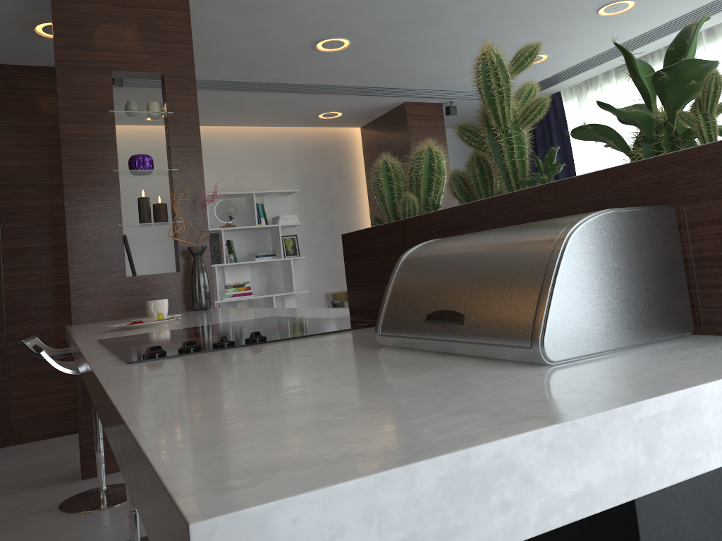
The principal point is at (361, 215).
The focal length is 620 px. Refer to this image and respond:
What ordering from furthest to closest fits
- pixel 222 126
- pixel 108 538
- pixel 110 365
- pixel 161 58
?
pixel 222 126 > pixel 161 58 > pixel 108 538 > pixel 110 365

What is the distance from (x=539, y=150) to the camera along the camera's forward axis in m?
6.92

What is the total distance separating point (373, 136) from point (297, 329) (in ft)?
19.1

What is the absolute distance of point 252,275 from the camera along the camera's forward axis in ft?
21.7

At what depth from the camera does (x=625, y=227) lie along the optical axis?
652 millimetres

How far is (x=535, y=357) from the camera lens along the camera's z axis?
594mm

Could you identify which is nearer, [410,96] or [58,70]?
[58,70]

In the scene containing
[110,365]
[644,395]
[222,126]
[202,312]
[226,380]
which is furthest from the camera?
[222,126]

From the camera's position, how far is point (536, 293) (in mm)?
616

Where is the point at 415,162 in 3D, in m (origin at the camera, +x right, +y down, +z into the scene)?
(0.12, -0.12, 1.38)

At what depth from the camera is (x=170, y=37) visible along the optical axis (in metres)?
3.55

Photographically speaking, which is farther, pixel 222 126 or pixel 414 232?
pixel 222 126

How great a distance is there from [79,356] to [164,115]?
7.36ft

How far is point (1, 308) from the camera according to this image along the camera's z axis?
408cm

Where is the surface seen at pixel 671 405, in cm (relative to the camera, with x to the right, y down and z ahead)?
(22, 13, 44)

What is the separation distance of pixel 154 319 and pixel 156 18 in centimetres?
191

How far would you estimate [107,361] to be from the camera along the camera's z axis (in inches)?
43.4

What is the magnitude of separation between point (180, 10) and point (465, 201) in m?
2.98

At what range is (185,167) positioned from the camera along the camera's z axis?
11.5 ft

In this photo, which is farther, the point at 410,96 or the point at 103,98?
the point at 410,96

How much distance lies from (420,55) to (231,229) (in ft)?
8.58

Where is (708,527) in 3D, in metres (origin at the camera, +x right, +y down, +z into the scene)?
(0.26, 0.23, 0.46)

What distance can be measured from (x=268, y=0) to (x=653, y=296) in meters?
3.49
